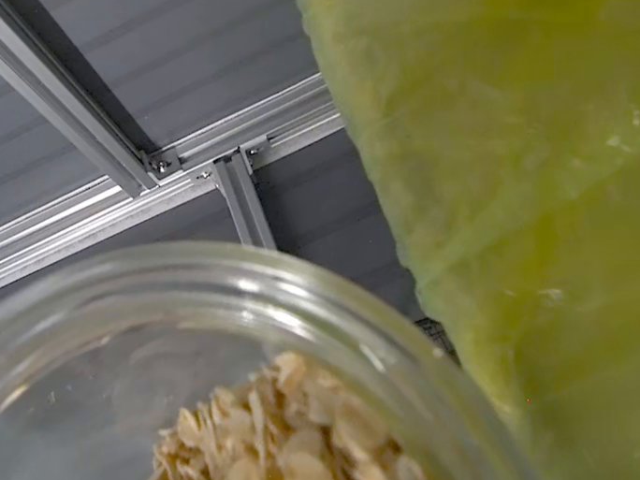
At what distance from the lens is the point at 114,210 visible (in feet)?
2.061

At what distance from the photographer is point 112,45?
454 mm

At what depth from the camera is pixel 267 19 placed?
0.506 m

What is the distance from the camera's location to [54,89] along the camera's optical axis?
43.4cm

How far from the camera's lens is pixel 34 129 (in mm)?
497

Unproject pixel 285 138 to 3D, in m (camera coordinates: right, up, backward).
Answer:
(-0.038, 0.099, -0.636)

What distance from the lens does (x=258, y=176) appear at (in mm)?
647

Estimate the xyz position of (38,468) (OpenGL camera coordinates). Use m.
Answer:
(-0.039, -0.029, -0.085)

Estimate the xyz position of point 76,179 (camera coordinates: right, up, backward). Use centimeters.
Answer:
(-24.6, 5.7, -59.7)

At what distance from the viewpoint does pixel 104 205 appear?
62.4 centimetres

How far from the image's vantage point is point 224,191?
24.59 inches

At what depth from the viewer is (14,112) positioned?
47.1 centimetres
